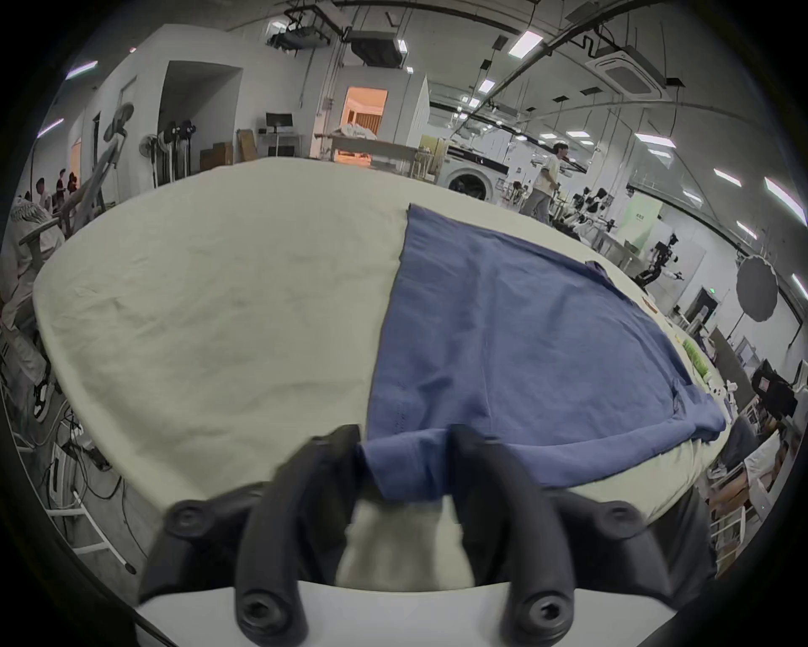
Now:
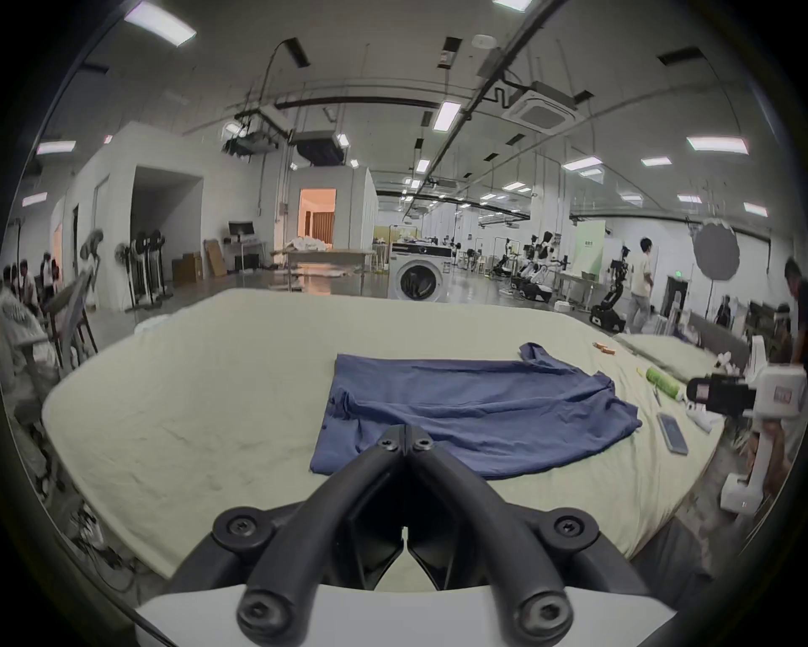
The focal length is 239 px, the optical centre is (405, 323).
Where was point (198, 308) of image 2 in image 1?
[235, 167]
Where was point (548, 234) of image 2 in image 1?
[603, 191]
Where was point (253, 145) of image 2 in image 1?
[302, 40]
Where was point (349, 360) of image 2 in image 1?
[423, 211]
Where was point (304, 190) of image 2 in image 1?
[351, 89]
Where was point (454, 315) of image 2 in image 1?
[515, 218]
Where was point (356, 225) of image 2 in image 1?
[403, 131]
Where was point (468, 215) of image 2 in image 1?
[521, 149]
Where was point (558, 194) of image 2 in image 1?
[622, 158]
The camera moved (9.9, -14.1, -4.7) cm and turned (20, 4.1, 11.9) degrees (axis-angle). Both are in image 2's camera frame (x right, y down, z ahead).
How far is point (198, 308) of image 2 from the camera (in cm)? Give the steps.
Match in image 1: (235, 167)
Lens distortion: too large to triangulate
Depth by eye ≈ 74.6 cm
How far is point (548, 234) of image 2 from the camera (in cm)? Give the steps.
Match in image 1: (603, 191)
Lens distortion: too large to triangulate
Depth by eye ≈ 440.8 cm
